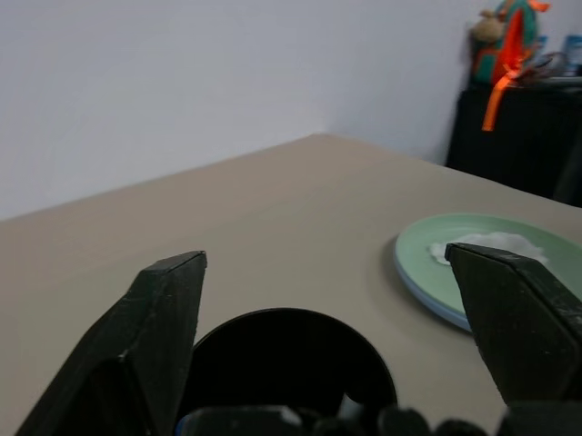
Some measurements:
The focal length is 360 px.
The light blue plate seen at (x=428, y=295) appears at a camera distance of 12 inches.
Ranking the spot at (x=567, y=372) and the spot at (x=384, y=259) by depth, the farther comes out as the spot at (x=384, y=259).
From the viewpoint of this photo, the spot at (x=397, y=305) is 13 inches away.
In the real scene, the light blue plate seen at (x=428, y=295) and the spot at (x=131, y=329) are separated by 11 inches, point to point.
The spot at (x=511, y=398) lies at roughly 3 inches from the camera.
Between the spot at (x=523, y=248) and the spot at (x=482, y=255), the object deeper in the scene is the spot at (x=523, y=248).
